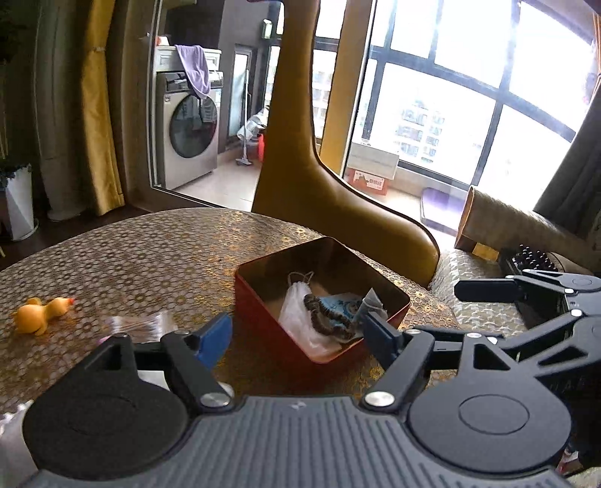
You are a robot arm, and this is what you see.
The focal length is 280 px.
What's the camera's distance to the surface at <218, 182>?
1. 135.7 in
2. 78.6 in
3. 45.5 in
2
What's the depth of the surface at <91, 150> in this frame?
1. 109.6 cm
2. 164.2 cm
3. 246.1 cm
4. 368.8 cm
1
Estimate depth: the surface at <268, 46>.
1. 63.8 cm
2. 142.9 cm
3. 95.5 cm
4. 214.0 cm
4
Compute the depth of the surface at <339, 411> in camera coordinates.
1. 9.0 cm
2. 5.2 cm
2
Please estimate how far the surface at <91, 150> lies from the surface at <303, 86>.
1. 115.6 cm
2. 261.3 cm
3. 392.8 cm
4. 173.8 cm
1
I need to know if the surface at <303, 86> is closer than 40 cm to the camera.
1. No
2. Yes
1
